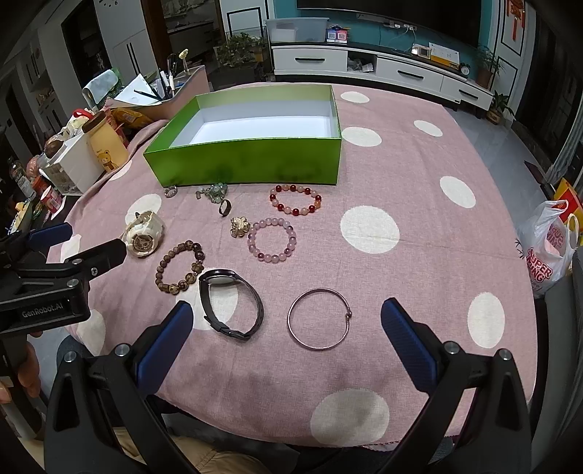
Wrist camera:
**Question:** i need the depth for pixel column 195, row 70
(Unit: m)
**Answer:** 0.464 m

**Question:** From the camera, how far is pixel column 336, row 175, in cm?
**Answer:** 28.0 cm

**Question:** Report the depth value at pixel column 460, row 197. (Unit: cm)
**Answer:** 27.3 cm

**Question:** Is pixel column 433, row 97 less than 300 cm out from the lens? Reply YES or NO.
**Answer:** YES

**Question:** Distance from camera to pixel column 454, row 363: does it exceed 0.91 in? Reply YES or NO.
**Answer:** YES

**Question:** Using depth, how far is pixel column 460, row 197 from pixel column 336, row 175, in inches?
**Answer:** 8.2 in

